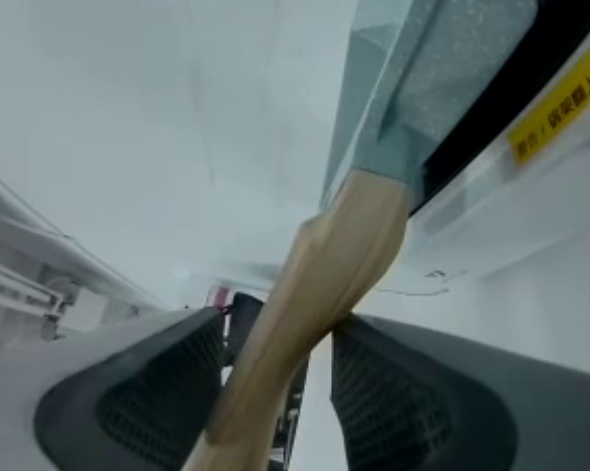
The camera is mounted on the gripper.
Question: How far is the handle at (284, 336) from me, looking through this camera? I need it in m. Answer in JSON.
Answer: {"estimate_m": 0.105}

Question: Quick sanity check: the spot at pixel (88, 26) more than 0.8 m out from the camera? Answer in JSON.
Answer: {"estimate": false}

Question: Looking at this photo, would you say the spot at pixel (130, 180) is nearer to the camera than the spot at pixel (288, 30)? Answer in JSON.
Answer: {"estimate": false}

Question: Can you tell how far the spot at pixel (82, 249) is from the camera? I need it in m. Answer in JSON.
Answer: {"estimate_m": 2.100}

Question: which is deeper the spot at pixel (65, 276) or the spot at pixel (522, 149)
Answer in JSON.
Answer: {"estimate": "spot at pixel (65, 276)"}

